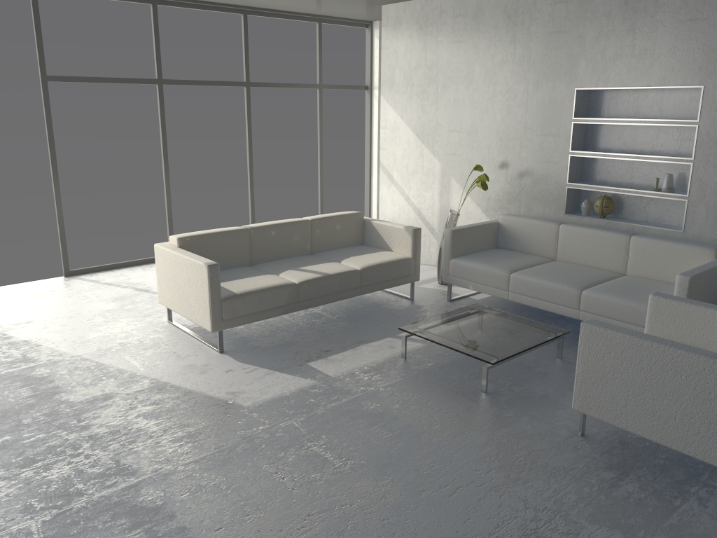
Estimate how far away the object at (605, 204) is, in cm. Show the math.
Opposite edges: (595, 211), (613, 199)
True size: about 17.0 cm
Size in pixels = sqrt((613 - 595)^2 + (211 - 199)^2) = 22 px
Focal length: about 620 px
Depth = focal length * true size / size in pixels = 620 * 17.0 / 22 = 479.1 cm
